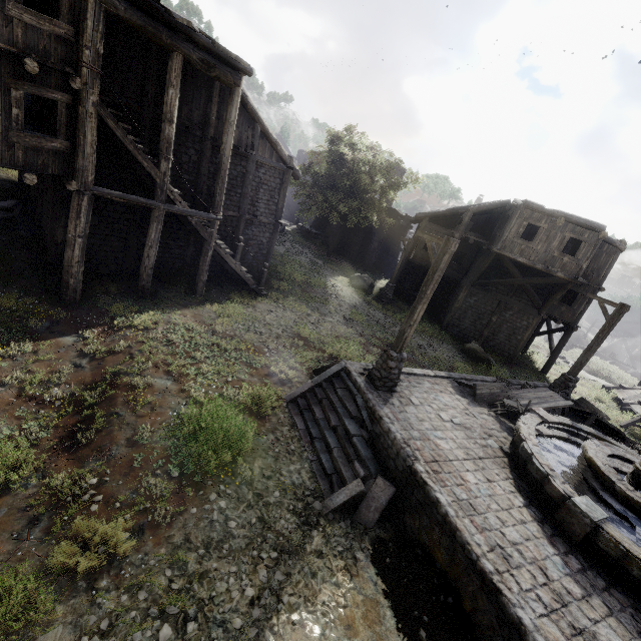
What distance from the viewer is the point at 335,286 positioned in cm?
2286

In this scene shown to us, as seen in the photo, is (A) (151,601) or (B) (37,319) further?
(B) (37,319)

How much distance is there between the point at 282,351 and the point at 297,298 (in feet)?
21.6

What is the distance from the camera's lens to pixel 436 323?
2544 cm

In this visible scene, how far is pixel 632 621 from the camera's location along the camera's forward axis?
5660 mm

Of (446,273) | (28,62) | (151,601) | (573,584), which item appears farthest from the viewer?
(446,273)

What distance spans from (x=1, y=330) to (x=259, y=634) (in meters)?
10.2

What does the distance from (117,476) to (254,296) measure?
11.7 meters

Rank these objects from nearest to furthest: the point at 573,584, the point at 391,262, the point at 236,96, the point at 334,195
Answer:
the point at 573,584 → the point at 236,96 → the point at 334,195 → the point at 391,262

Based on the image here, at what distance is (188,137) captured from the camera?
13.5 metres

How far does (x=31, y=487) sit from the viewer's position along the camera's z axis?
6180mm

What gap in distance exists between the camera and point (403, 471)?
24.5ft

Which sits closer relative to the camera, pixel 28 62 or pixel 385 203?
pixel 28 62

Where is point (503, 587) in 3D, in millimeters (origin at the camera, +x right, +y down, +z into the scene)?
(3012, 4398, 5281)

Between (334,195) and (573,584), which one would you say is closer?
(573,584)

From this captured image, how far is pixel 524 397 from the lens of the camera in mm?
12047

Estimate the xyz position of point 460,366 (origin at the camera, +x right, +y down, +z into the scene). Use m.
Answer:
(7.30, 2.38, 16.73)

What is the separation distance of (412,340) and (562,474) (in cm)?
1195

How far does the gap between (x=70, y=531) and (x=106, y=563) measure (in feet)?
2.92

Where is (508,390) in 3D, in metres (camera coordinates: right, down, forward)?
(7.19, 2.67, 12.27)

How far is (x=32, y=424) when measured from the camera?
7.27 metres

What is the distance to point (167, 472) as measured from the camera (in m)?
6.82

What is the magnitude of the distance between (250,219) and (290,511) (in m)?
14.4
